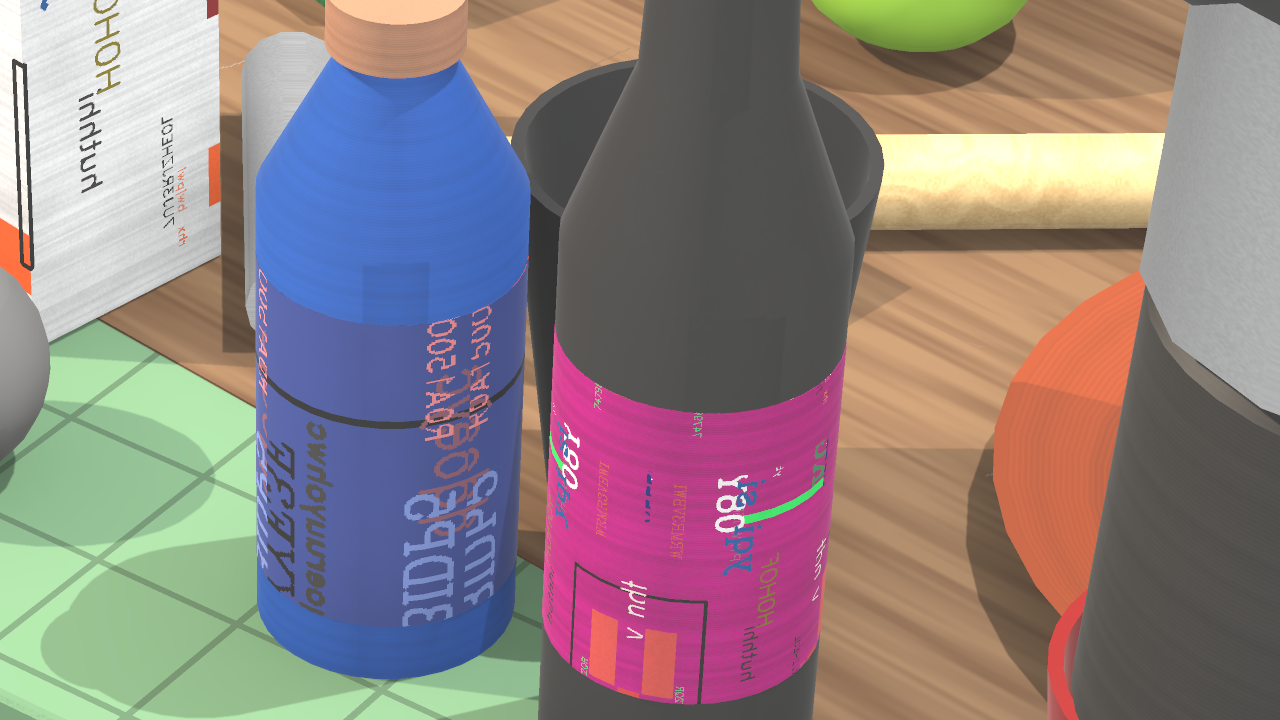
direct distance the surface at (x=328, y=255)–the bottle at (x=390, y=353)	2.6 centimeters
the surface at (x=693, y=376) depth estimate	86.3 centimeters
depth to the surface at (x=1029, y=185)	112.2 centimeters
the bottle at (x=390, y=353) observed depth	92.5 centimeters
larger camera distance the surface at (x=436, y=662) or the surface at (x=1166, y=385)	the surface at (x=436, y=662)
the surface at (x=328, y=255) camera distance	91.4 centimeters
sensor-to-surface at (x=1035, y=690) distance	98.3 centimeters
